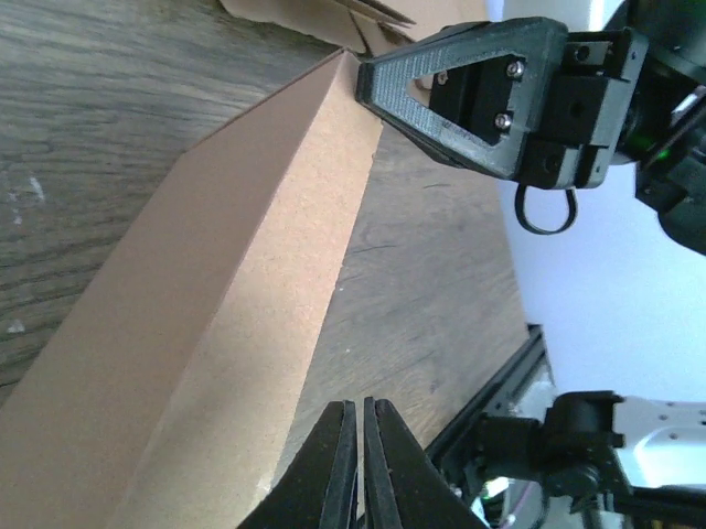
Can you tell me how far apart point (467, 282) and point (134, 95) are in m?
0.412

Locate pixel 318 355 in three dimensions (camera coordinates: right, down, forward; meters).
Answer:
(-0.029, 0.064, 0.320)

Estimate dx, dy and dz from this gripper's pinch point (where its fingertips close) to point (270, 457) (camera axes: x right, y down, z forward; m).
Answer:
(-0.023, 0.014, 0.016)

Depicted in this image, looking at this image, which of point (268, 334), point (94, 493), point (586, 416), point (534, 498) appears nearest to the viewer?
point (94, 493)

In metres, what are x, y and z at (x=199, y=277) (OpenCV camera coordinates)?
(-0.048, 0.003, 0.130)

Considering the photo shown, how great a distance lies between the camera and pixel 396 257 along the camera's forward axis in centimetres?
42.3

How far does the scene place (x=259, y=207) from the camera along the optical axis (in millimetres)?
132

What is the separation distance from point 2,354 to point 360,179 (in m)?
0.165

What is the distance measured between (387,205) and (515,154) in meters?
0.236

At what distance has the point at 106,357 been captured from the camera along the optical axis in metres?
0.138

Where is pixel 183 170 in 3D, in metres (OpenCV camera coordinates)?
(-0.093, -0.052, 0.229)

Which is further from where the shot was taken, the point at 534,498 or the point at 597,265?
the point at 597,265

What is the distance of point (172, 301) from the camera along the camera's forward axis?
13.1 centimetres

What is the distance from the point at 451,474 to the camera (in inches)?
16.45

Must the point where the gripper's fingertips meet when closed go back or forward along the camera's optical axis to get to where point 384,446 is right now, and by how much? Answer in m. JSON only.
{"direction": "back", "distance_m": 0.026}

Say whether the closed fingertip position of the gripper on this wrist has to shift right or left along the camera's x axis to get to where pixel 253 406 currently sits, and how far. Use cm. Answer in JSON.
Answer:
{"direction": "left", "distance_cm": 2.8}

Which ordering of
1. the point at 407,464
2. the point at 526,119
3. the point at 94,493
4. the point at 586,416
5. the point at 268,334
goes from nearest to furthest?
the point at 407,464, the point at 94,493, the point at 268,334, the point at 526,119, the point at 586,416

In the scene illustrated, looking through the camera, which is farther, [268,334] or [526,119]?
[526,119]

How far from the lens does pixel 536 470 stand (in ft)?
1.355

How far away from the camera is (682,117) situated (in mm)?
232

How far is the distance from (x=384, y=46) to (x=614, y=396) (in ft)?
1.359

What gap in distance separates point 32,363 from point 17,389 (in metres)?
0.013

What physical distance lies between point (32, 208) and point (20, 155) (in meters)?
0.024

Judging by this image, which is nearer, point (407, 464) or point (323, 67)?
point (407, 464)

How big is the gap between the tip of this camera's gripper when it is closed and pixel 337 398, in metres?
0.243

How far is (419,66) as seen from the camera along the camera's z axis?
166 mm

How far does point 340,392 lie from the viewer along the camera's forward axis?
13.05 inches
